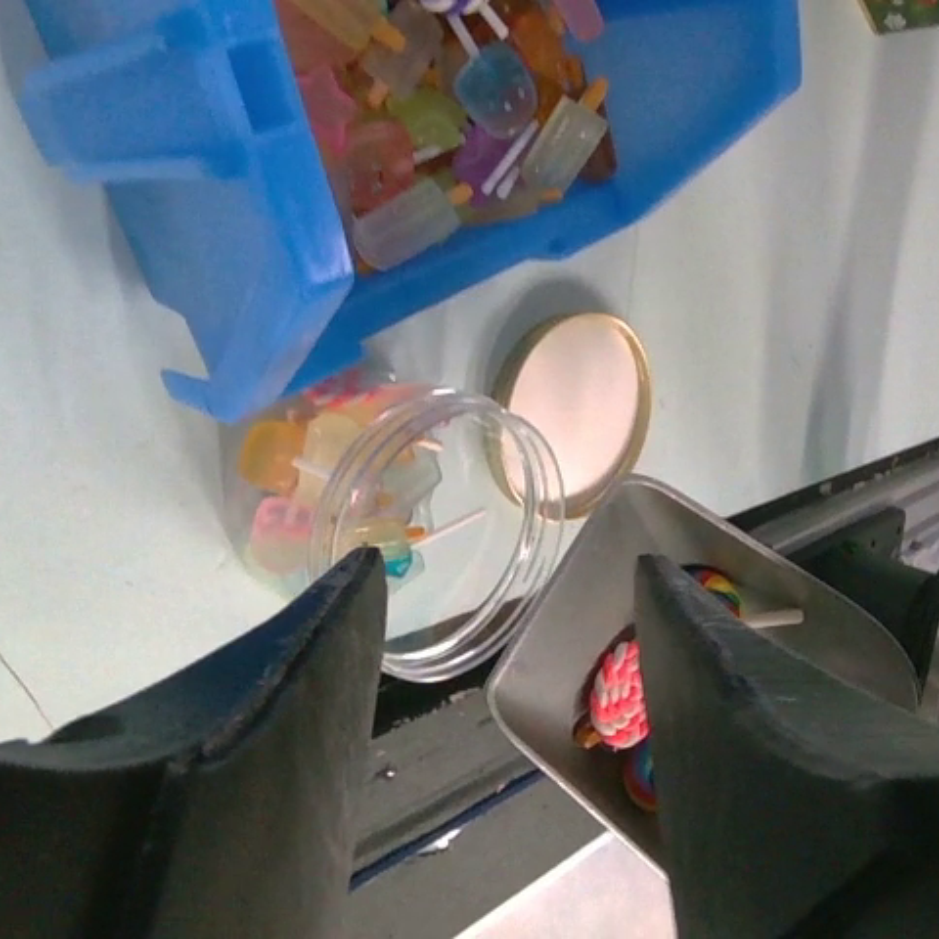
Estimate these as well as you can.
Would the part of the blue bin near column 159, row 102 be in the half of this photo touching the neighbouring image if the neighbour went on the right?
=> No
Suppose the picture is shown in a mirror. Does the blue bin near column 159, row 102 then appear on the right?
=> Yes
